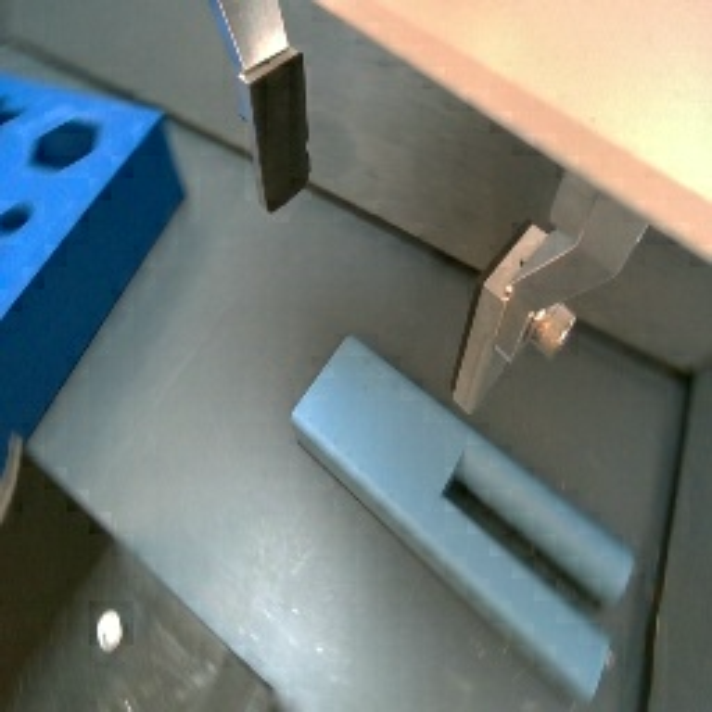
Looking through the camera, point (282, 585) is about 19.7 cm away.
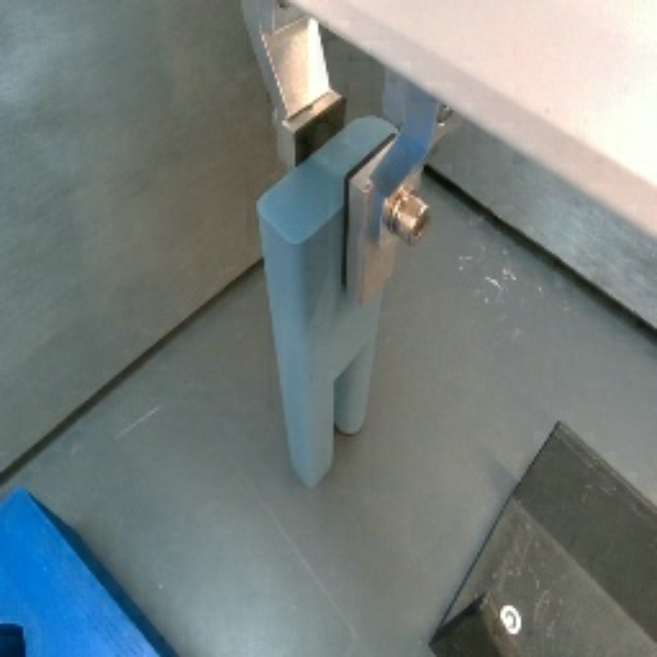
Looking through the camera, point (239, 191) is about 29.4 cm away.
